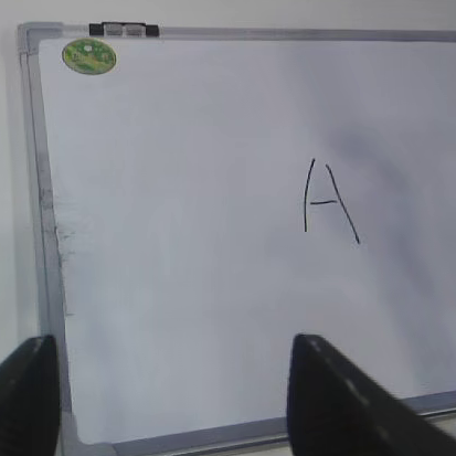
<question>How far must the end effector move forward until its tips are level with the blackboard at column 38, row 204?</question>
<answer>About 32.6 cm</answer>
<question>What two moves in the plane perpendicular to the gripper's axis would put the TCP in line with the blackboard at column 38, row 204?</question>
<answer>Left 10.9 cm, down 6.8 cm</answer>
